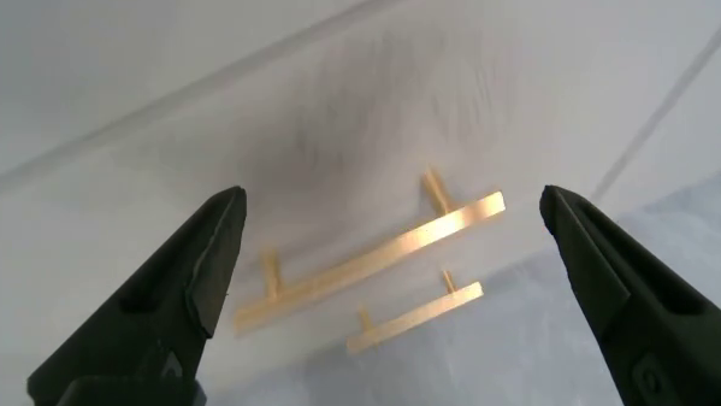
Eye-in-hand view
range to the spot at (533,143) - 228 mm
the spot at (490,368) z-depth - 580 mm
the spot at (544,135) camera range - 225 mm
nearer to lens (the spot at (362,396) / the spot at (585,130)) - the spot at (585,130)
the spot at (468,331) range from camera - 607 mm
